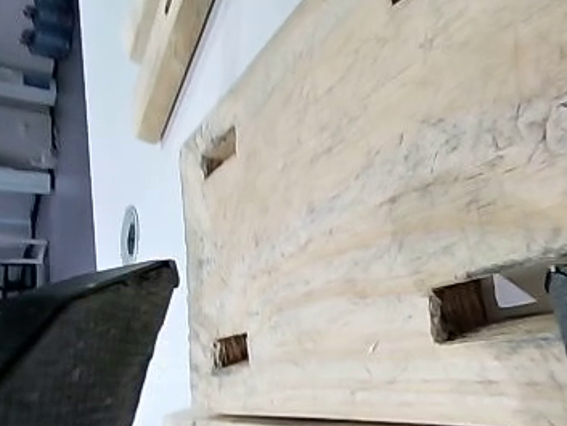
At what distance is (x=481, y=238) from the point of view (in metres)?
0.10

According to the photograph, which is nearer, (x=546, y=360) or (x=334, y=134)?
(x=546, y=360)

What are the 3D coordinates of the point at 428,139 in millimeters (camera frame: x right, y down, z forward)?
(36, -19, 120)

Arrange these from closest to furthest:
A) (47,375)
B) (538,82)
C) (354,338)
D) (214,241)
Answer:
(47,375) < (538,82) < (354,338) < (214,241)

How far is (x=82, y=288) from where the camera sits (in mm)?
75

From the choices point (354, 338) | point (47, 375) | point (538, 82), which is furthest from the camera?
point (354, 338)

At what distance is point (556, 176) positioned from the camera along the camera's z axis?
0.09 m

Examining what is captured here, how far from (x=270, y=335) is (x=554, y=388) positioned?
4.57 inches

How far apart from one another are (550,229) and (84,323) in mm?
83

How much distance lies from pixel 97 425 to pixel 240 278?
133 mm

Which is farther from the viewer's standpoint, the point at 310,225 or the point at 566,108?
the point at 310,225

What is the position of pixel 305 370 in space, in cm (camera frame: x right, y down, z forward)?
(0.7, 5.2, 15.8)

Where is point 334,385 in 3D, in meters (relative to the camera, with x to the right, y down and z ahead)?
(0.015, 0.052, 0.143)

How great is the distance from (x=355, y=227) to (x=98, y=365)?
8.2 cm

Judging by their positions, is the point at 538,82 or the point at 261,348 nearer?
the point at 538,82

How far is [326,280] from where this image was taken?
152 millimetres

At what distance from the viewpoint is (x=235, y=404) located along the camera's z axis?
0.20m

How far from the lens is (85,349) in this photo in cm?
7.4

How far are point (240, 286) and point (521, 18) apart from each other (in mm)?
147

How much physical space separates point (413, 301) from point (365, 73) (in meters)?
0.07

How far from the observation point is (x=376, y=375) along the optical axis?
0.419 ft

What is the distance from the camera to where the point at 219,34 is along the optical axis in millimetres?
309

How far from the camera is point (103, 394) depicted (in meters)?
0.08
